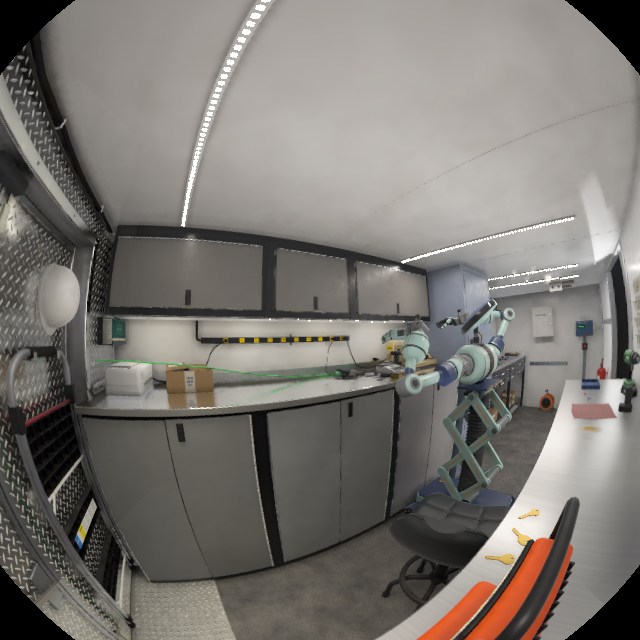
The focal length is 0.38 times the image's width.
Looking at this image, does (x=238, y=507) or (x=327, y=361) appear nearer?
(x=238, y=507)

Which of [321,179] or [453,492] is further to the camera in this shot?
[453,492]

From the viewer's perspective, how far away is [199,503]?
71.3 cm

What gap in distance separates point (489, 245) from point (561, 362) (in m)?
2.980

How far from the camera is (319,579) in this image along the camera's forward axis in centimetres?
74.3

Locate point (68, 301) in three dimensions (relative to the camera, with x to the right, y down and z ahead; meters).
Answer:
(-0.867, -0.064, 0.513)

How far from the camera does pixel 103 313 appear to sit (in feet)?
2.919

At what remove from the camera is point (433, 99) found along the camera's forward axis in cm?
37.7

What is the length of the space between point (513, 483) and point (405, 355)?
1.711 m

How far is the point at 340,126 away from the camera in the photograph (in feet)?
1.699

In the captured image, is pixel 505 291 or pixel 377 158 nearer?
pixel 377 158

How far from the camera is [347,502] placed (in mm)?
1059

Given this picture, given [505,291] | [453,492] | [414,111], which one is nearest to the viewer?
[414,111]

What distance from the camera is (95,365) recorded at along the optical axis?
0.769 m

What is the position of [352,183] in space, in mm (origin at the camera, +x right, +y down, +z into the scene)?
(122, -512, 807)

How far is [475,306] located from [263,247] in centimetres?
173.2

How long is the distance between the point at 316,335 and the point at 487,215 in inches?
52.08

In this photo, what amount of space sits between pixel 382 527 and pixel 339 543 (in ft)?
1.056

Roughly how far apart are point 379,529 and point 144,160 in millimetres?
2207

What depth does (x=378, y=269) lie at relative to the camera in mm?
1649

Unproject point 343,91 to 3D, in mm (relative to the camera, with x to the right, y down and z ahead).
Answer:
(56, -540, 392)

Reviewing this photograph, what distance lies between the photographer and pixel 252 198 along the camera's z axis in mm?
883

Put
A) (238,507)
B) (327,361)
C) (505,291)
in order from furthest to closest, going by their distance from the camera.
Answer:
(505,291) > (327,361) > (238,507)
